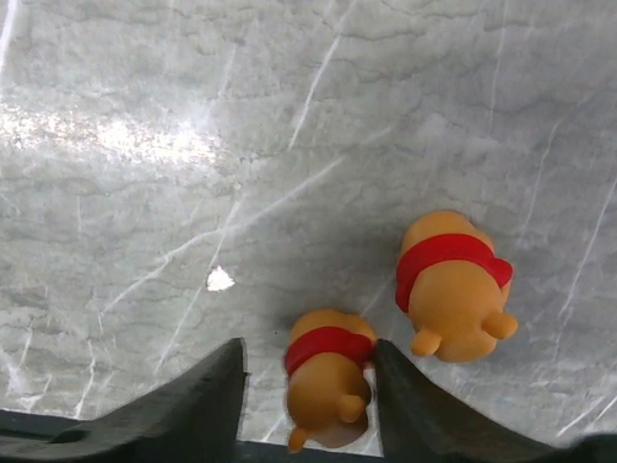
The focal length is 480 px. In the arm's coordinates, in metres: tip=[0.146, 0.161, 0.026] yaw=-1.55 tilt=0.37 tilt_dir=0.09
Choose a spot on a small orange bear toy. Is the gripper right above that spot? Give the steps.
Small orange bear toy: pixel (454, 283)
Spot straight below the gripper: (308, 351)
Error right in the picture ≈ 0.040 m
Error up in the picture ≈ 0.030 m
Picture right, in the arm's axes = (cos(yaw), sin(yaw)) = (cos(-1.55), sin(-1.55)) = (0.021, -1.000)
Picture up, in the arm's axes = (-sin(yaw), cos(yaw)) = (1.000, 0.021)
Move = error right × picture right + error up × picture up = 0.040 × (0.021, -1.000) + 0.030 × (1.000, 0.021) = (0.031, -0.039) m
New position = tip + move = (0.146, 0.161) + (0.031, -0.039) = (0.177, 0.122) m
Length of the move = √(0.031² + (-0.039)²) = 0.050 m
Lined up (within 0.02 m)? 0.050 ≥ 0.02, so no
